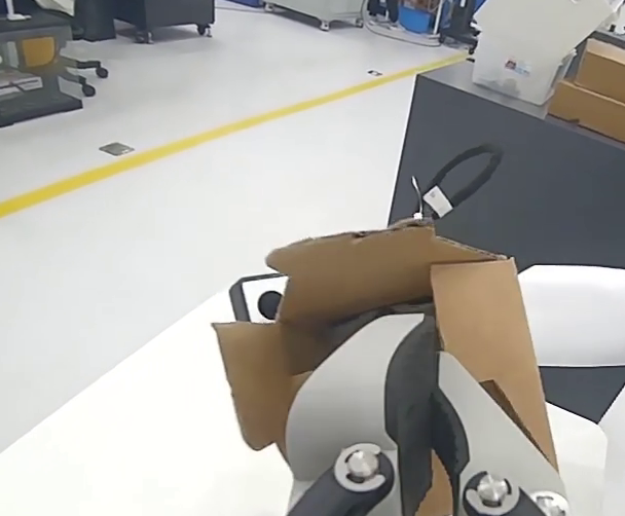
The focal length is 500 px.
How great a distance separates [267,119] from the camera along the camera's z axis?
3.35 meters

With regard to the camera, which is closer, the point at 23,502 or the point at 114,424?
the point at 23,502

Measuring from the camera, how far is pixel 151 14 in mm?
4239

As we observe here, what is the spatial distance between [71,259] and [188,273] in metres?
0.39

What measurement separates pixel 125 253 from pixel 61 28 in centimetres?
157.6

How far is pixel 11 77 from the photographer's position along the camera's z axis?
2811mm

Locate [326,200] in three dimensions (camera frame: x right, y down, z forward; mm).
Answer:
(75, -276, 2567)

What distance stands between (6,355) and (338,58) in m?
4.12

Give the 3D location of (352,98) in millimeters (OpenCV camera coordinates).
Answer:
(312, -1186, 3998)

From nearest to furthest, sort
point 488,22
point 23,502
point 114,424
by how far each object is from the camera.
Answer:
point 23,502
point 114,424
point 488,22

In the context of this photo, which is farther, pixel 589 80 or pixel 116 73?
pixel 116 73

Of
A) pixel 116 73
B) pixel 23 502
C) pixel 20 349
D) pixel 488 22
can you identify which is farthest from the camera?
pixel 116 73

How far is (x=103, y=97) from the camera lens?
329.0cm

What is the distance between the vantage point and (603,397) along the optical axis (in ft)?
3.88

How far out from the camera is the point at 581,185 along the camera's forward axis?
3.268 feet

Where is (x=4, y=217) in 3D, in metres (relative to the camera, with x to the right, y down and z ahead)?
(-1.128, -0.136, 2.124)

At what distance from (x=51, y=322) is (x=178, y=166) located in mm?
1187

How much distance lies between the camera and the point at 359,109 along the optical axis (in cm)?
381.8

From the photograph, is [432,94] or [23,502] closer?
[23,502]

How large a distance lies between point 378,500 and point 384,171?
9.709ft

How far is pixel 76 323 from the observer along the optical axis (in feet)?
5.48

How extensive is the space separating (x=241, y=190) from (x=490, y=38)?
5.207ft

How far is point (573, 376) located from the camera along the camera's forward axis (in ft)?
3.92
